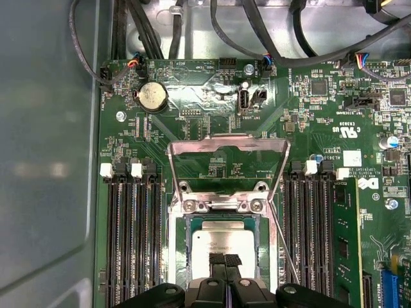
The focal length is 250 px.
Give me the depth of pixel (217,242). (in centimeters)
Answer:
The depth is 17.1 centimeters.
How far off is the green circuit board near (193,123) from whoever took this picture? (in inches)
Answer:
7.3 inches, roughly.
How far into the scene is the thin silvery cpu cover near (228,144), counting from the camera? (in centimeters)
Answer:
Roughly 12.4 centimeters.
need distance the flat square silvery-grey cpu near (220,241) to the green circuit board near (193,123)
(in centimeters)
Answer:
Approximately 8.6 centimeters.
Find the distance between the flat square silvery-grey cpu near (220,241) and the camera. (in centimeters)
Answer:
17.1 centimeters.
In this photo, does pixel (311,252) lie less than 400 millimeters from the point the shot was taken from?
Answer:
yep
